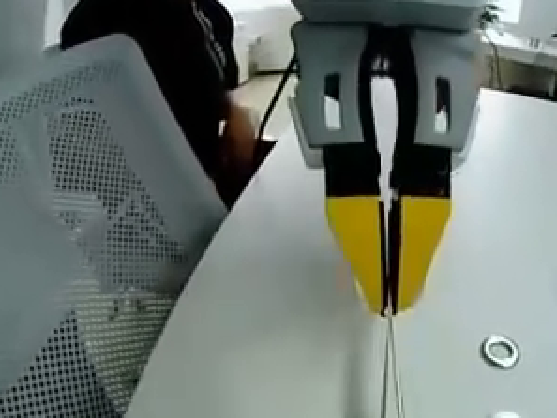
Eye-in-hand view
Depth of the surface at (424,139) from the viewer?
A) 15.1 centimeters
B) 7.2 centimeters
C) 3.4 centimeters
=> A) 15.1 centimeters
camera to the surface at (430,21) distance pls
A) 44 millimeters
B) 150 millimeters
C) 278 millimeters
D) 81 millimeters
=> B) 150 millimeters
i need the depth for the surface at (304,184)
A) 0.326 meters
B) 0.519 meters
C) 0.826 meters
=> A) 0.326 meters
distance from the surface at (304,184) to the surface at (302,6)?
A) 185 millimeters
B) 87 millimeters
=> A) 185 millimeters
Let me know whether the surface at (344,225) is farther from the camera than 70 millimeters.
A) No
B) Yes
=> B) Yes
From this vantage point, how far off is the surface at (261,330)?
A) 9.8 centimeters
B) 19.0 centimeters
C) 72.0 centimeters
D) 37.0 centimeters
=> B) 19.0 centimeters
